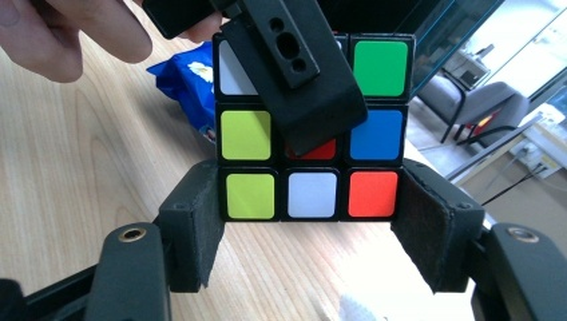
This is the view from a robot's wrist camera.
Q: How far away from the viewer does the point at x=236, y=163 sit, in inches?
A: 3.4 inches.
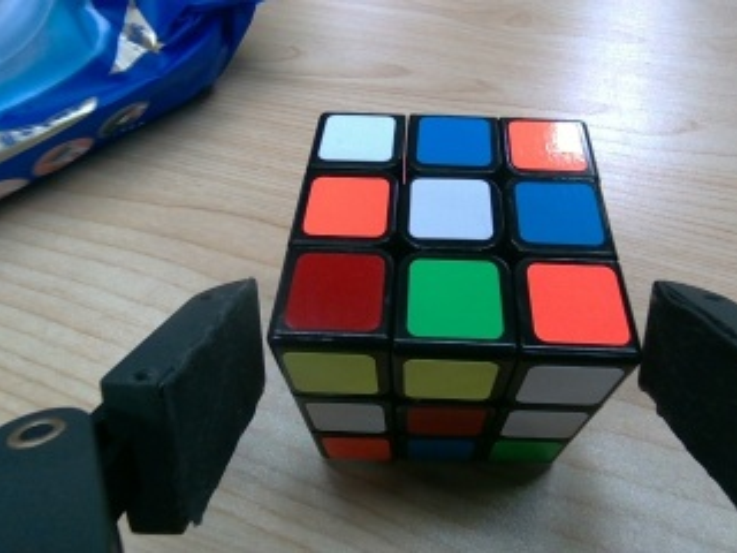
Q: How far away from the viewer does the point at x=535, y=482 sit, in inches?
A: 4.4 inches.
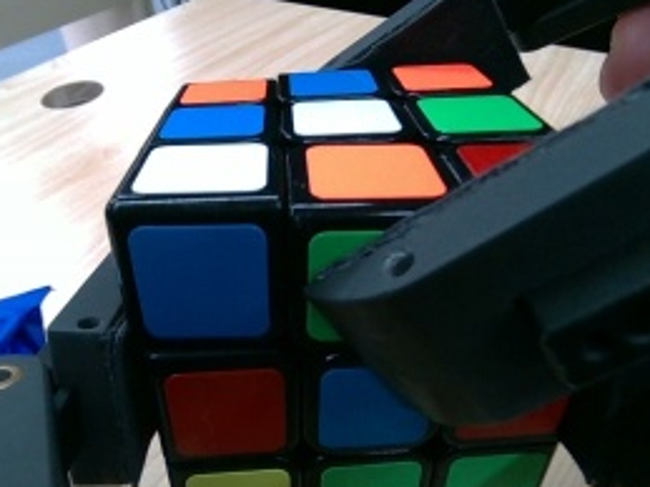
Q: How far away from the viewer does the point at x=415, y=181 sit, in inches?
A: 2.6 inches.
